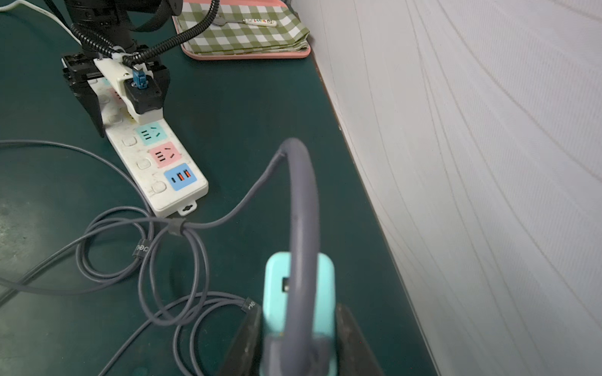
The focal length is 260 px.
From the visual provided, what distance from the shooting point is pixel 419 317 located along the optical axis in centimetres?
44.6

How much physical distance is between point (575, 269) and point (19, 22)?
87.2 cm

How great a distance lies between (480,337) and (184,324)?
39.7 cm

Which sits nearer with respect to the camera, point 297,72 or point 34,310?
point 34,310

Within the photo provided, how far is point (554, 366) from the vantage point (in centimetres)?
29.8

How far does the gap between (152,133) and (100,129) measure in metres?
0.065

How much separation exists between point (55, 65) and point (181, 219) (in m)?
0.346

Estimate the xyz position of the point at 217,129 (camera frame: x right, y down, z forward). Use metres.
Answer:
(-0.158, -0.104, 0.475)

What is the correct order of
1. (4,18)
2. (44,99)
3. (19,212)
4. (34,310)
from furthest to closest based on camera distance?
(4,18) > (44,99) > (19,212) > (34,310)

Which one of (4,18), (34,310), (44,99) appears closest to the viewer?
(34,310)

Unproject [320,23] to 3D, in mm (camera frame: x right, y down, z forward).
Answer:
(54, -427, 695)

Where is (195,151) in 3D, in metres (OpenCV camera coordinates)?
(-0.184, -0.060, 0.438)

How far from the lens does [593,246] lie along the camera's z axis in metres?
0.263

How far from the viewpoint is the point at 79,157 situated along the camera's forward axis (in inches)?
14.40

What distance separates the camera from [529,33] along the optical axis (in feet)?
0.967

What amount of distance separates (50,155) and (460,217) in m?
0.599

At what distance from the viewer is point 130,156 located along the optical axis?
0.363 metres

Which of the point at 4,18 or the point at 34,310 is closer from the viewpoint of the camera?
the point at 34,310

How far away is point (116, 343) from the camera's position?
0.293m

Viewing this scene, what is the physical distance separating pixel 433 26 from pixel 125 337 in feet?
1.932

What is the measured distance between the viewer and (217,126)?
1.569ft

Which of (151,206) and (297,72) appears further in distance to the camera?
(297,72)

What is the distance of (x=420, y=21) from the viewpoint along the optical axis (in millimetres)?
424
